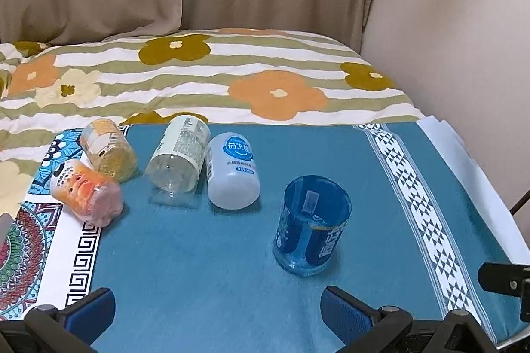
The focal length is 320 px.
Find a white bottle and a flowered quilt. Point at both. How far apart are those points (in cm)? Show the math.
White bottle: at (232, 170), depth ≈ 33.9 cm
Flowered quilt: at (19, 92), depth ≈ 98.5 cm
Offset across the image ≈ 87.6 cm
Depth offset = 98.5 - 33.9 = 64.6 cm
Total distance = √(offset across the image² + depth offset²) = √(87.6² + 64.6²) = 108.8 cm
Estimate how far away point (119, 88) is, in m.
0.939
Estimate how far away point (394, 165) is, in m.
0.437
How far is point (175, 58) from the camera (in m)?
1.017
